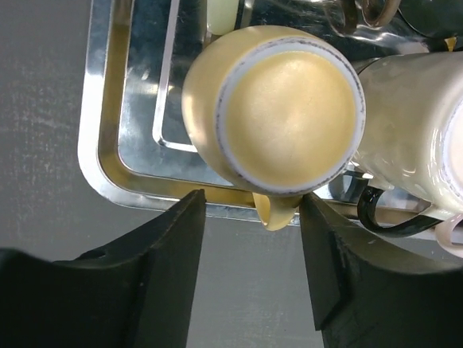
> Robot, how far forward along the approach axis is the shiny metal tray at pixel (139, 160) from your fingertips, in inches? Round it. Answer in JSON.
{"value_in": 2}
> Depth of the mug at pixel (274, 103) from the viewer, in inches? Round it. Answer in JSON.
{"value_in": 4}
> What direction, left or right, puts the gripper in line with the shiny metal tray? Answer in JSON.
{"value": "left"}
